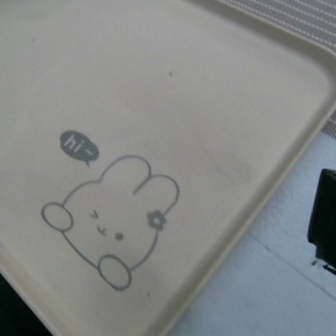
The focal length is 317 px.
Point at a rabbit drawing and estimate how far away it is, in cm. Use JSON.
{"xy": [112, 221], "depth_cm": 18.7}
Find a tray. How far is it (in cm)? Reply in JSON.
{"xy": [107, 75], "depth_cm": 24.8}
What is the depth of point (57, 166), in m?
0.207
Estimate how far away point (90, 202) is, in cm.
19.4
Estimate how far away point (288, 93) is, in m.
0.231
